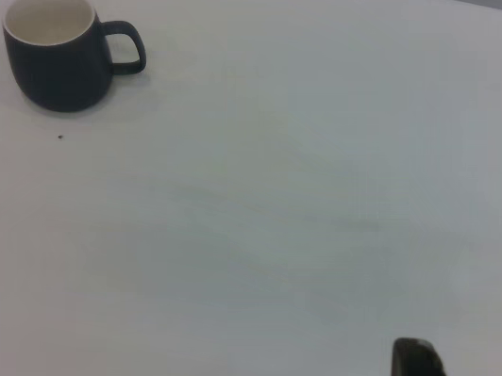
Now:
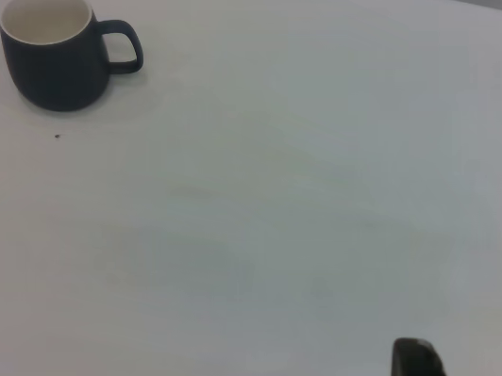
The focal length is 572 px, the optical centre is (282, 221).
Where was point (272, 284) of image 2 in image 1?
[274, 284]
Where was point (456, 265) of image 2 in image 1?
[458, 266]
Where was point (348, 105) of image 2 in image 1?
[350, 105]
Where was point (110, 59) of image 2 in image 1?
[113, 60]
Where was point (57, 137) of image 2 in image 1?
[59, 137]
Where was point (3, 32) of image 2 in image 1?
[6, 33]
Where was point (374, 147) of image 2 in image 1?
[376, 148]
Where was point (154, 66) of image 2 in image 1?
[157, 67]
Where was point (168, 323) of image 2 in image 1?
[170, 323]
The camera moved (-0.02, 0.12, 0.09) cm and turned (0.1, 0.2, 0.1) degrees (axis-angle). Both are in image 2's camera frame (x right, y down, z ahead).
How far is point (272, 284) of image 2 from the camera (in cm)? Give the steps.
Same point in image 1: (274, 284)
Lens distortion: small
Corrected for the turn = (274, 284) rotated by (-0.1, -0.2, -0.1) degrees = (272, 285)
Shift in y = 285 - 284 = 1 px, too small to triangulate
Estimated depth ~ 49.5 cm
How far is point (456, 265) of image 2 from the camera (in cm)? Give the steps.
Same point in image 1: (458, 266)
Lens distortion: small
Corrected for the turn = (458, 266) rotated by (-0.1, -0.2, -0.1) degrees = (456, 267)
Shift in y = 267 - 265 = 2 px, too small to triangulate
Estimated depth ~ 52.2 cm
